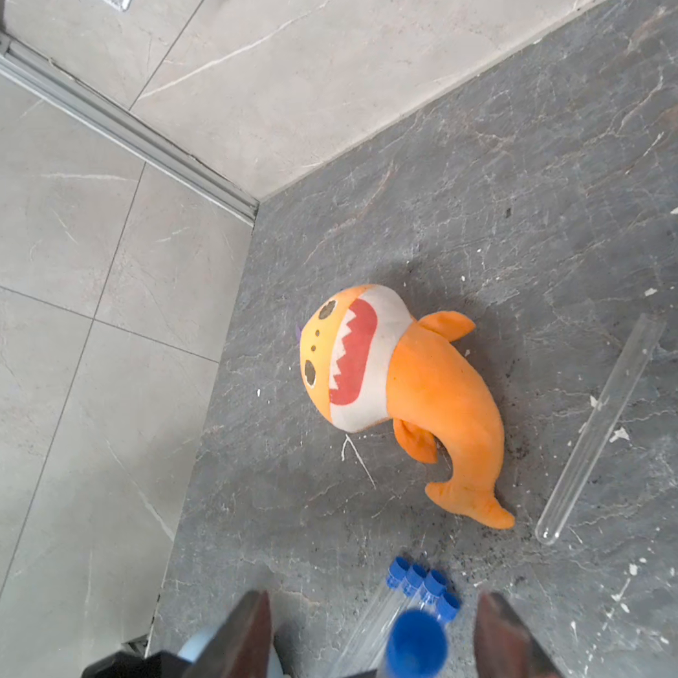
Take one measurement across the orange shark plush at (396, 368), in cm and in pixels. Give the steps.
Actual size ≈ 18.5 cm
Edges: (319, 309), (502, 449)
Size in pixels = √((502 − 319)² + (449 − 309)²) = 230 px
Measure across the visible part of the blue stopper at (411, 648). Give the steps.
Actual size ≈ 1.5 cm
Edges: (388, 642), (446, 659)
Size in pixels = √((446 − 388)² + (659 − 642)²) = 60 px
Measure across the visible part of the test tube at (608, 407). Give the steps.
Actual size ≈ 15.2 cm
Edges: (542, 542), (654, 317)
Size in pixels = √((654 − 542)² + (542 − 317)²) = 251 px
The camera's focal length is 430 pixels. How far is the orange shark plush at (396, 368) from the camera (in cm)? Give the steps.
Depth = focal length × actual size ÷ size in pixels = 430 × 18.5 ÷ 230 = 34.6 cm
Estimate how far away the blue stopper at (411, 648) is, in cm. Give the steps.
Depth = focal length × actual size ÷ size in pixels = 430 × 1.5 ÷ 60 = 10.8 cm
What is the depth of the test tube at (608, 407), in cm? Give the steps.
Depth = focal length × actual size ÷ size in pixels = 430 × 15.2 ÷ 251 = 26.0 cm
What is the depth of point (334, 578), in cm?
40.7
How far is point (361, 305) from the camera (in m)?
0.358
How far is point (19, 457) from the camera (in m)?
0.579
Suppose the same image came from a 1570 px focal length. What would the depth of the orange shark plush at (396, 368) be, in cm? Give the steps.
Depth = focal length × actual size ÷ size in pixels = 1570 × 18.5 ÷ 230 = 126.3 cm
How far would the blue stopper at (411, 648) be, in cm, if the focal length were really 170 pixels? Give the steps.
Depth = focal length × actual size ÷ size in pixels = 170 × 1.5 ÷ 60 = 4.2 cm
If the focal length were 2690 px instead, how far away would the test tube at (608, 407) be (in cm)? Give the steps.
Depth = focal length × actual size ÷ size in pixels = 2690 × 15.2 ÷ 251 = 162.9 cm
